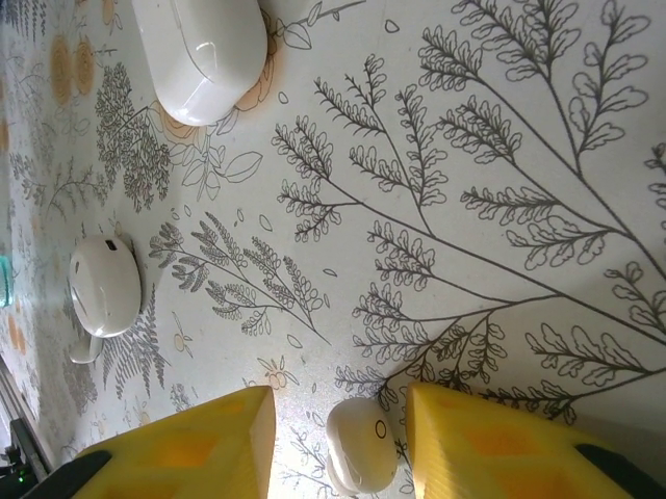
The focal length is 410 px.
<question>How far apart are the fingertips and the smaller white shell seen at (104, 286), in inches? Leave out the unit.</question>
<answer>5.4</answer>
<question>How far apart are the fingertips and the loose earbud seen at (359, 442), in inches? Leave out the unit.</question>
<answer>0.4</answer>
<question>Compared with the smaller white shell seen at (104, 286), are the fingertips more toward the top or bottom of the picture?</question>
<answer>bottom</answer>
